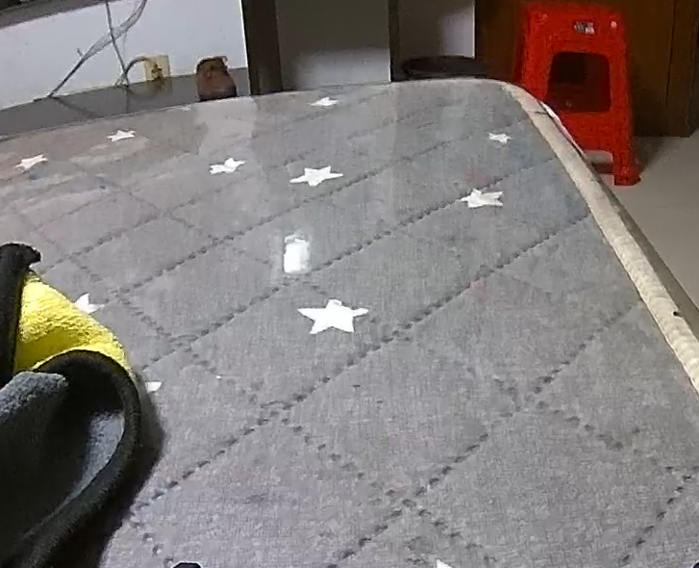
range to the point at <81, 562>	14.8 cm
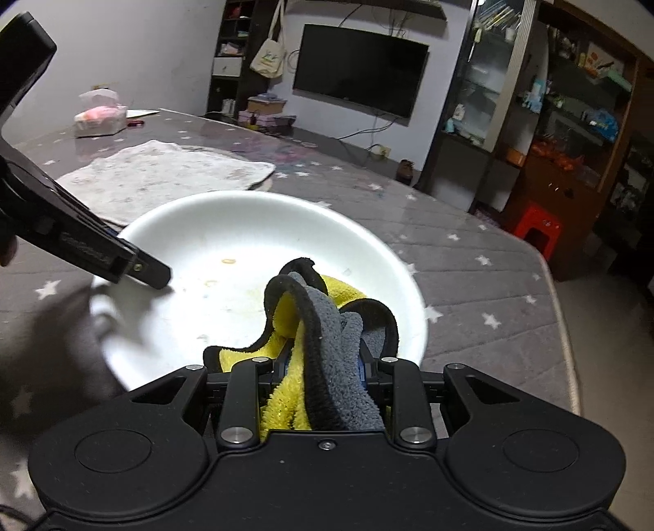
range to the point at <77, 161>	37.9 cm
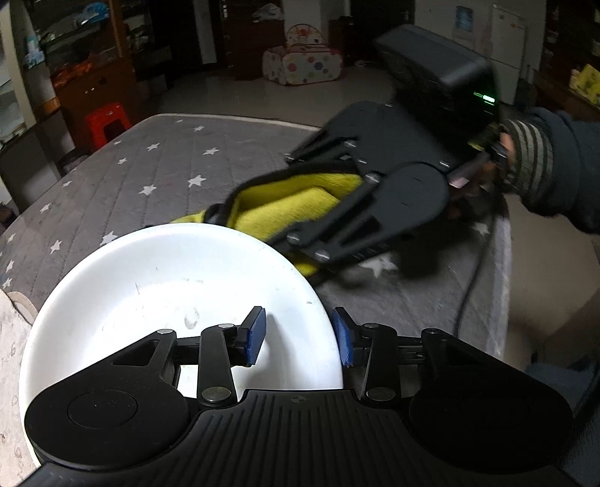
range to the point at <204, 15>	324.1 cm
